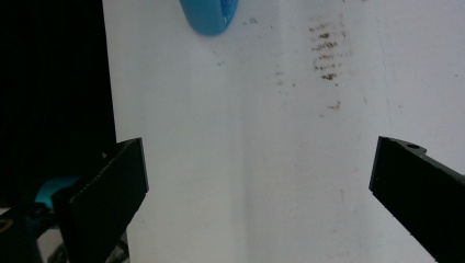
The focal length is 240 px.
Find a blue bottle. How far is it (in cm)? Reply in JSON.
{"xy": [208, 13], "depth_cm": 21.5}
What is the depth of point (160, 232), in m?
0.260
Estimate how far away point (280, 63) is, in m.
0.262
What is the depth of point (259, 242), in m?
0.259
